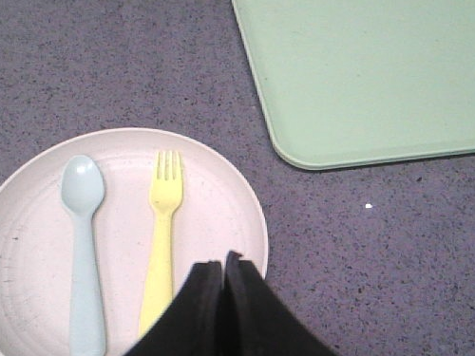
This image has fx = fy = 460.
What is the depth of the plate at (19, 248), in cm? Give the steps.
True size ≈ 13.5 cm
Edge pixels: (48, 150), (140, 301)
Size in the image = √((140 - 48)² + (301 - 150)²) = 177 px
Distance = focal length · true size / size in the image = 460 · 13.5 / 177 = 35.1 cm
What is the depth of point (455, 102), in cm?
43.3
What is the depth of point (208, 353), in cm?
7.9
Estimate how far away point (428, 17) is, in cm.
50.5
